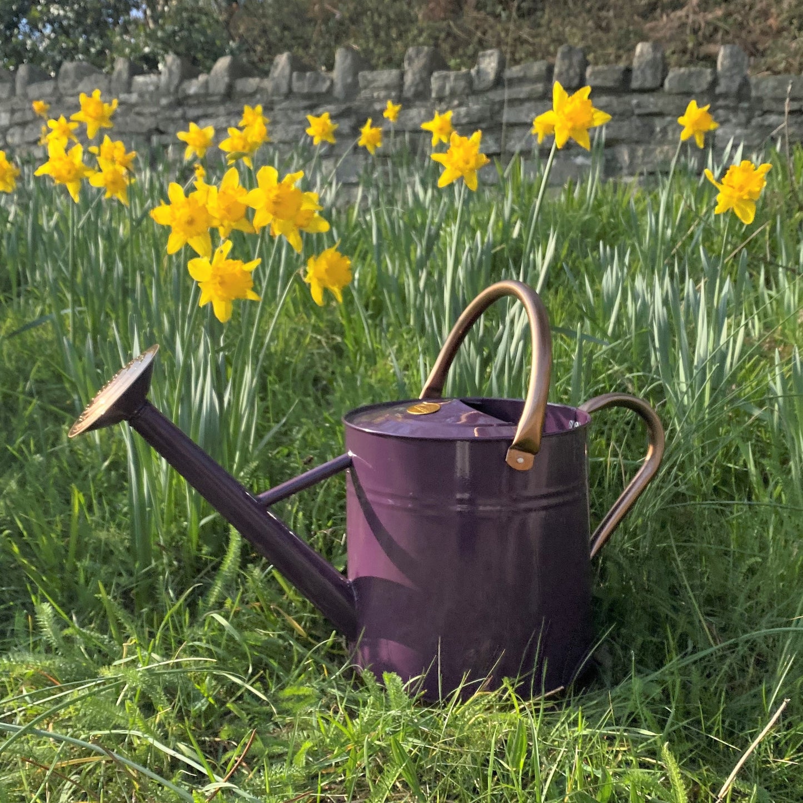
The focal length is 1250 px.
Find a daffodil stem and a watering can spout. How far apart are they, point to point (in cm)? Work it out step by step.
Daffodil stem: at (539, 198), depth: about 117.7 cm
Watering can spout: at (221, 492), depth: about 97.1 cm
Difference across the image: about 37.7 cm
Depth difference = 117.7 - 97.1 = 20.6 cm
Total distance = sqrt(difference across the image^2 + depth difference^2) = sqrt(37.7^2 + 20.6^2) = 43.0 cm
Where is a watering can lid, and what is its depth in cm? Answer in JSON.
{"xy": [433, 420], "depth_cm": 100.2}
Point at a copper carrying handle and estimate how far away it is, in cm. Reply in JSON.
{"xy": [536, 372], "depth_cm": 91.1}
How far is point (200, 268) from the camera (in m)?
1.080
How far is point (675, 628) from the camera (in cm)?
108.2
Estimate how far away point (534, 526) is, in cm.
97.6
